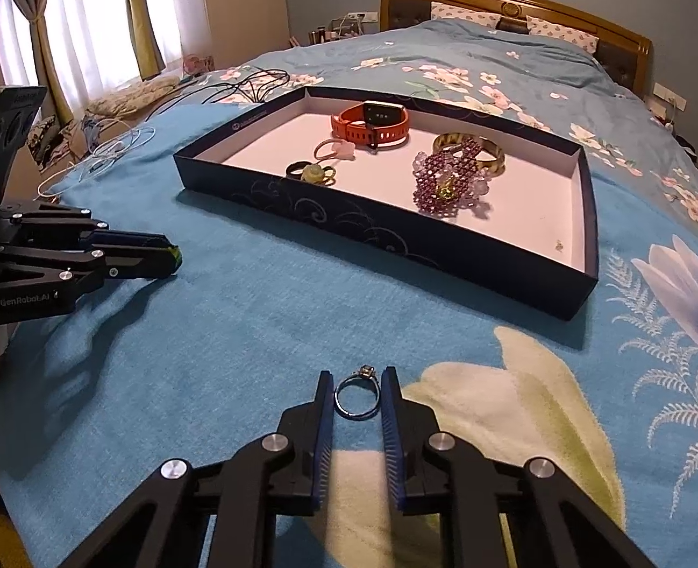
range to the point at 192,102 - 77.1 centimeters
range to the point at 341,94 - 31.4 centimeters
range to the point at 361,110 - 29.3 centimeters
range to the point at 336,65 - 88.1 centimeters
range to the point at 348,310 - 15.5 centimeters
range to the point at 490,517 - 5.0 centimeters
